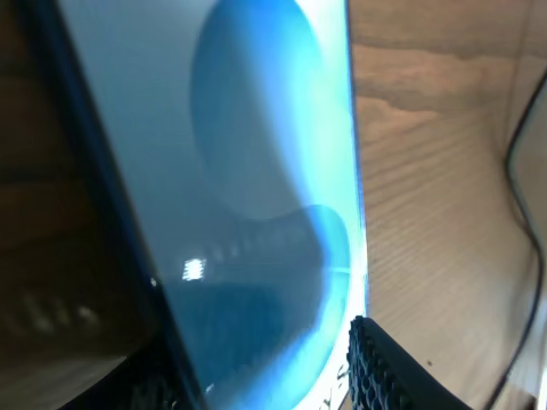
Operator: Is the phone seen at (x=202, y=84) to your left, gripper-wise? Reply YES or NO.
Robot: YES
